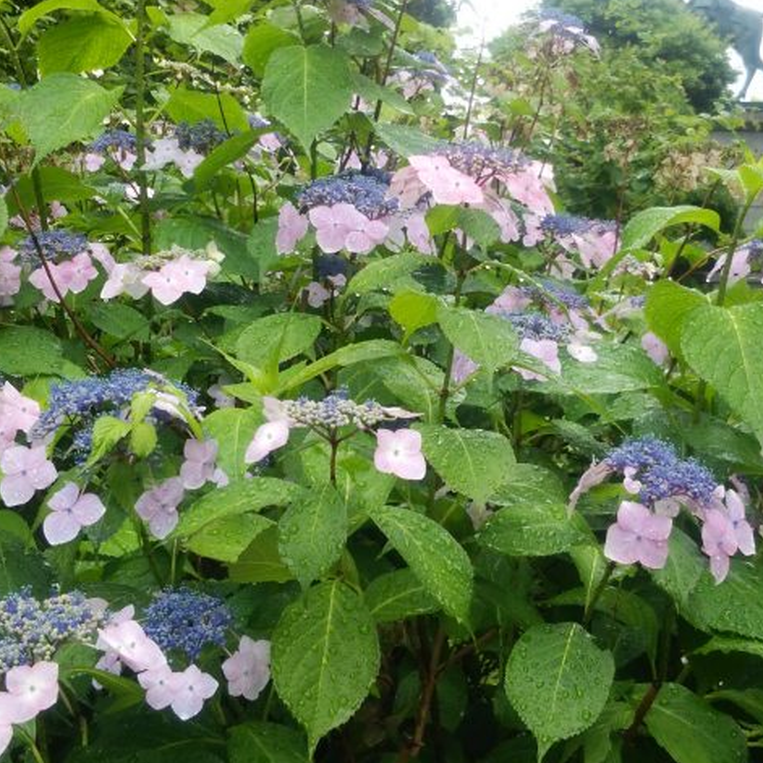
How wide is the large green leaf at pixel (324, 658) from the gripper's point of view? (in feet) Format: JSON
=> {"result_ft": 0.3}
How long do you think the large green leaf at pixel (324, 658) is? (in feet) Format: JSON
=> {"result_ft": 0.4}
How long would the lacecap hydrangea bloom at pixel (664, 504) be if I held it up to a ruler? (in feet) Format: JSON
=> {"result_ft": 0.5}
